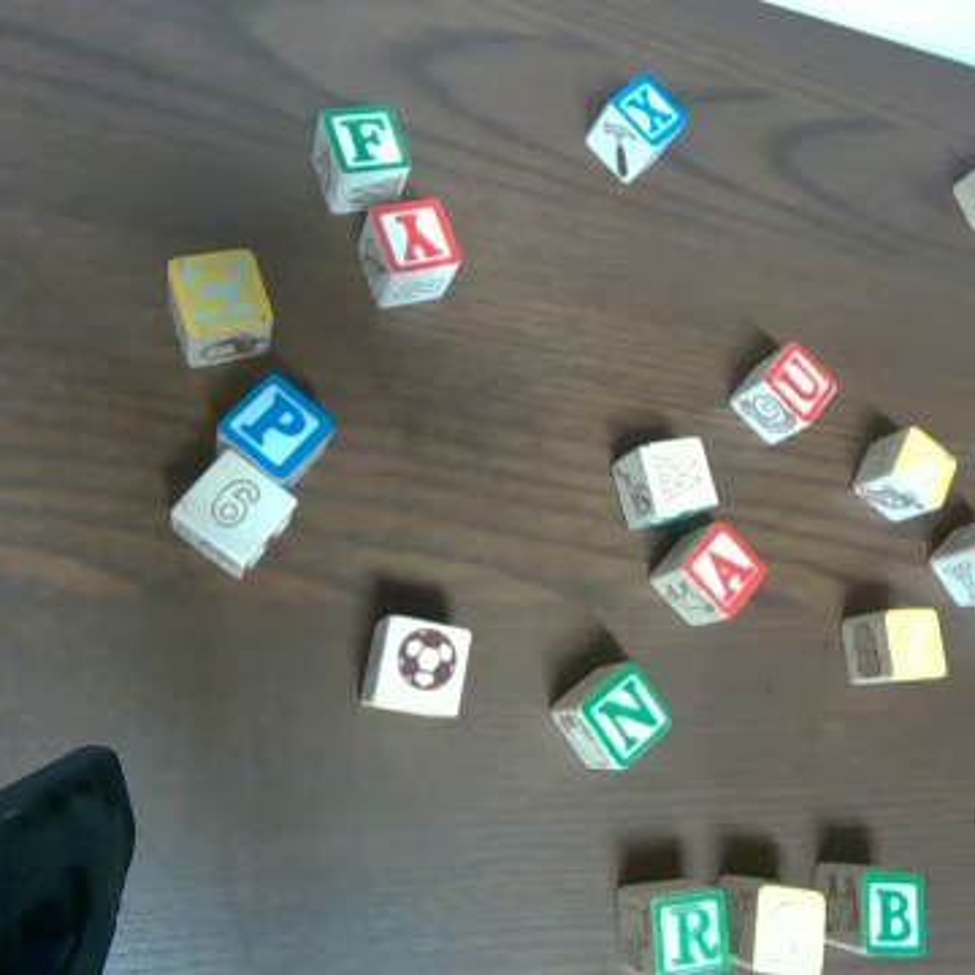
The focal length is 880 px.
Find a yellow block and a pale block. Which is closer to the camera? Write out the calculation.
Yellow block: at (789, 927), depth: about 32.9 cm
Pale block: at (231, 505), depth: about 29.5 cm
Comparison: 29.5 < 32.9
Answer: pale block
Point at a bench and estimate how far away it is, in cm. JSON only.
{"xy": [1, 624], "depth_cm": 28.9}
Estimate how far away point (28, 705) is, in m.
0.285
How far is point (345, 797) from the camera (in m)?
0.313
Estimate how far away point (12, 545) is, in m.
0.296
